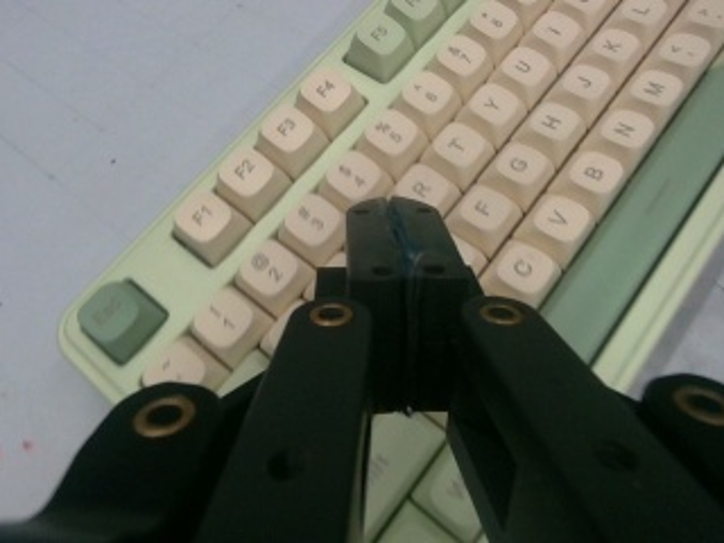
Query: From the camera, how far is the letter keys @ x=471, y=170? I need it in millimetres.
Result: approx. 150 millimetres
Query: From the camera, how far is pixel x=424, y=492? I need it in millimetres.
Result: approx. 118 millimetres
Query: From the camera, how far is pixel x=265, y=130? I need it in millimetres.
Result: approx. 153 millimetres
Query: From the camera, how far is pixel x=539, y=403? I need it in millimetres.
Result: approx. 60 millimetres
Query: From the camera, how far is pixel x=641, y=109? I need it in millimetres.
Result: approx. 153 millimetres
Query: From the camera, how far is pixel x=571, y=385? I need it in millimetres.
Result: approx. 63 millimetres
